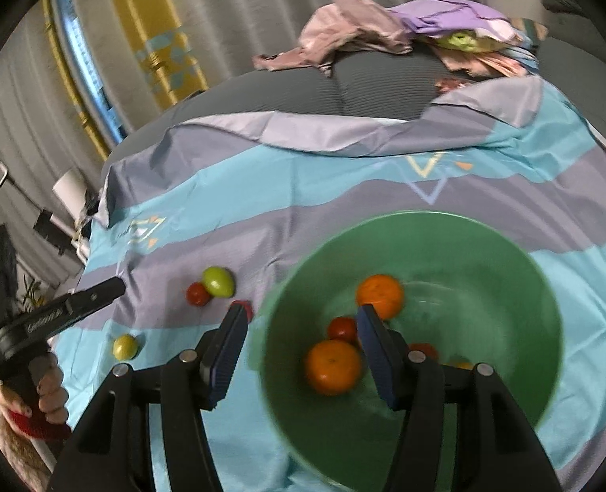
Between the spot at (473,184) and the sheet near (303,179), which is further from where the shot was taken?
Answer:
The sheet near (303,179).
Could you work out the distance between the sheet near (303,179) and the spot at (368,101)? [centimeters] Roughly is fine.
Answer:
About 25 cm.
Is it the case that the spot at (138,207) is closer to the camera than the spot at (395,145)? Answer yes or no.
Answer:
No.
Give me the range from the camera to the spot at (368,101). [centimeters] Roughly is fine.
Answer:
About 45 cm.
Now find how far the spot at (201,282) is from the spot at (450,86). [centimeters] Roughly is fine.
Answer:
About 59 cm.
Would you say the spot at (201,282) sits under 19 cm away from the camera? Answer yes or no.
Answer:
No.
